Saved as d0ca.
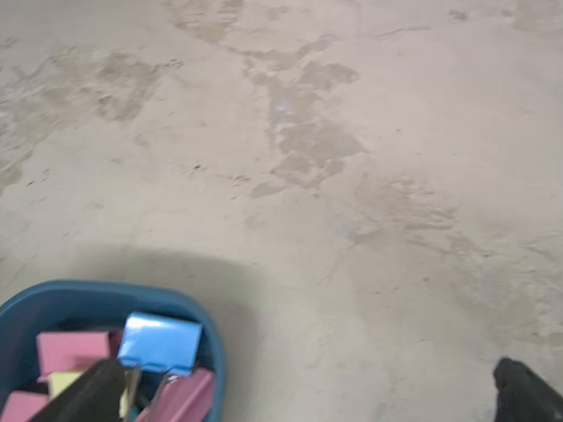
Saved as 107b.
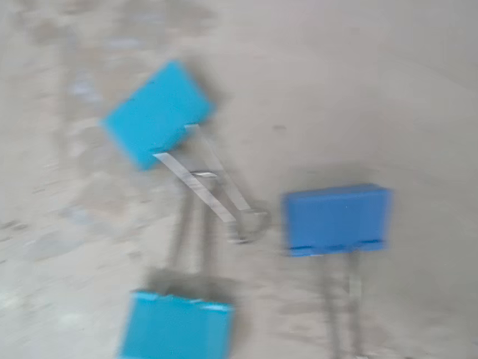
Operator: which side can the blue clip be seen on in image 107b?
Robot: right
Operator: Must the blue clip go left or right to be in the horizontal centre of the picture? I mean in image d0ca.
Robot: right
